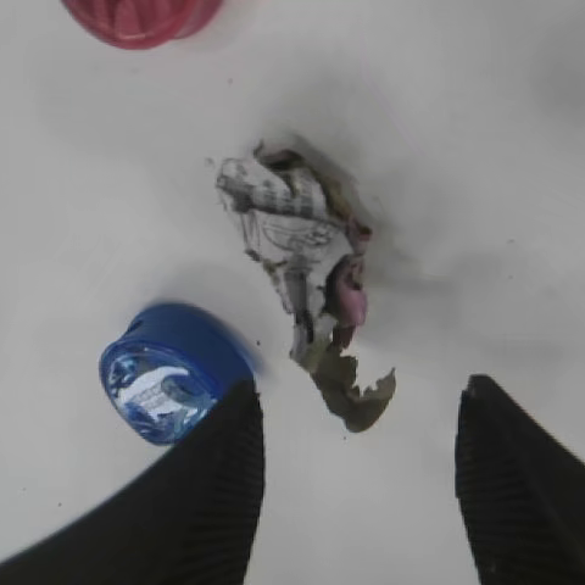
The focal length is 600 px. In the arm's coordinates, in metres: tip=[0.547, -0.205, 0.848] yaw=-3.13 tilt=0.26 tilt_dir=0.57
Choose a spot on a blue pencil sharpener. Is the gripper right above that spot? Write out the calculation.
Blue pencil sharpener: at (177, 362)
Spot straight below the gripper: (393, 268)
Error right in the image ≈ -0.057 m
Error up in the image ≈ -0.026 m
Image right, in the arm's axes = (cos(yaw), sin(yaw)) = (cos(-3.13), sin(-3.13)) = (-1.000, -0.012)
Image up, in the arm's axes = (-sin(yaw), cos(yaw)) = (0.012, -1.000)
Move = error right × image right + error up × image up = -0.057 × (-1.000, -0.012) + (-0.026) × (0.012, -1.000) = (0.057, 0.027) m
Target = tip + move = (0.547, -0.205) + (0.057, 0.027) = (0.604, -0.178) m
Distance to move = √(0.057² + 0.027²) = 0.063 m
Lined up (within 0.02 m)? 0.063 ≥ 0.02, so no
